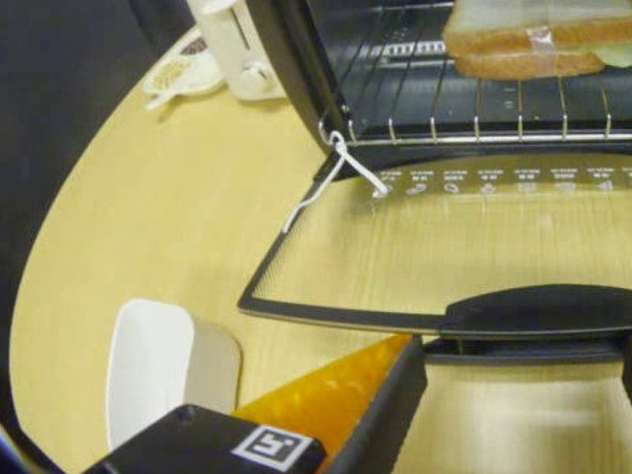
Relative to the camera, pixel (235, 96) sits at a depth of 38 centimeters.
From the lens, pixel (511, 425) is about 16 centimeters away.
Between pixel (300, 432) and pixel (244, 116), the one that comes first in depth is pixel (300, 432).
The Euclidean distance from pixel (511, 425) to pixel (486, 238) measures 12 centimeters.
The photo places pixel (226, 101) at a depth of 42 centimeters.
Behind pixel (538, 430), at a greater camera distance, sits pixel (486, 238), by 7 centimeters.
